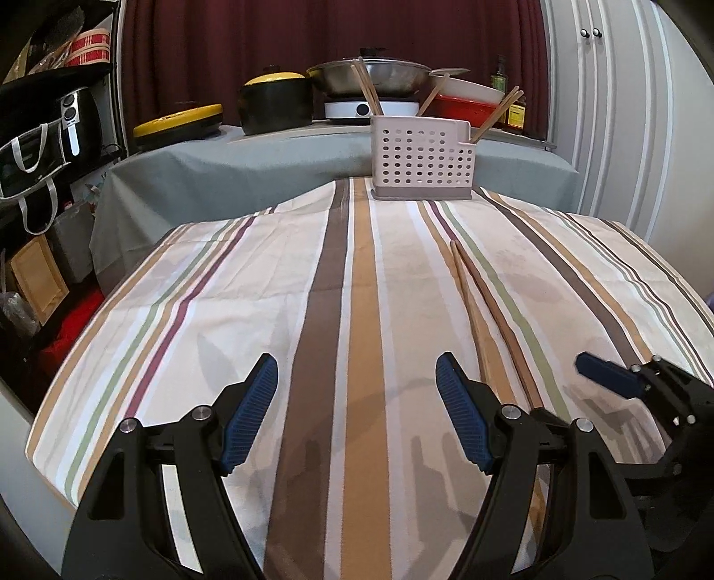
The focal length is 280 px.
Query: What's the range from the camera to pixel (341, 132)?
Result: 571 millimeters
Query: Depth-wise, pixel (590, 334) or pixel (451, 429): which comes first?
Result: pixel (451, 429)
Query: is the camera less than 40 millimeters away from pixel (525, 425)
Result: no
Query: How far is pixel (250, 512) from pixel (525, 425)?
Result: 142 millimeters
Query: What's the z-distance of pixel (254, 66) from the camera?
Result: 773 millimeters
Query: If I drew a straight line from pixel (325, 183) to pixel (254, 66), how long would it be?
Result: 765 millimeters
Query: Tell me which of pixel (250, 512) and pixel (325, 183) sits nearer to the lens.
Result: pixel (250, 512)
